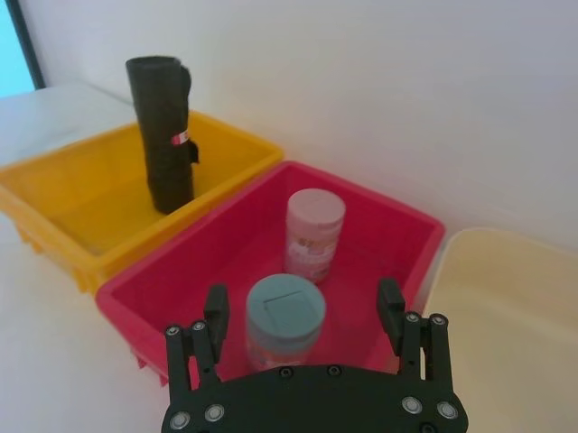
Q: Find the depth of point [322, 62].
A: approximately 38.2 cm
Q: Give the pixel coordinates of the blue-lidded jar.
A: [284, 315]
